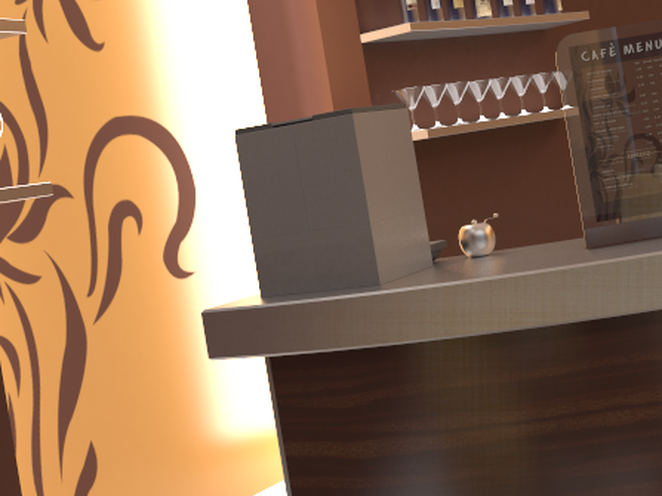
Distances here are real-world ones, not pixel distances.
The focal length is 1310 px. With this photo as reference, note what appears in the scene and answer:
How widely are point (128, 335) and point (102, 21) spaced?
1235mm

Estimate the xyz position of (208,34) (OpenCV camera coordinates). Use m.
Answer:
(-0.54, -0.93, 5.67)

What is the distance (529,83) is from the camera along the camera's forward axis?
239 inches

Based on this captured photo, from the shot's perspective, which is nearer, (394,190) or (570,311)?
(570,311)

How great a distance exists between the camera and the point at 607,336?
2375 mm

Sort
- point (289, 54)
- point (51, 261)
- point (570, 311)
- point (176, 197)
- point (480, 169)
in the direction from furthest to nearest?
point (289, 54), point (480, 169), point (176, 197), point (51, 261), point (570, 311)

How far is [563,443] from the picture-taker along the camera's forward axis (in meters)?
2.40

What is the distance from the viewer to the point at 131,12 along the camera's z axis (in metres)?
5.25

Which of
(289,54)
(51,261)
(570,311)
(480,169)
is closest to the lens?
(570,311)

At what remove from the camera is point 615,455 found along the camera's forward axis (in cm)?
239

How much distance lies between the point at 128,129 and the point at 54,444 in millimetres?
1283

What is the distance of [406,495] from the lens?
2474 mm

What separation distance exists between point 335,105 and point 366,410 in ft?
10.0

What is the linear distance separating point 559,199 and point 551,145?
25 cm

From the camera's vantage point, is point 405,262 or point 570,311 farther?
point 405,262

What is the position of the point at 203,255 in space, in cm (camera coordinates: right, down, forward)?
(-53, 3, 549)

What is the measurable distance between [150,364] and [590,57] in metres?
2.99

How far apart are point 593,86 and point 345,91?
286 cm

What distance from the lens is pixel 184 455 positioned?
5.27 metres

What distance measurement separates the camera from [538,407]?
2398 mm

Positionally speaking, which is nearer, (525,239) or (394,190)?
(394,190)

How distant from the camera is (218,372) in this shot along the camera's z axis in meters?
5.50

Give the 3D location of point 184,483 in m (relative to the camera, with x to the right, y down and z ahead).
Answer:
(-0.58, 0.93, 5.25)
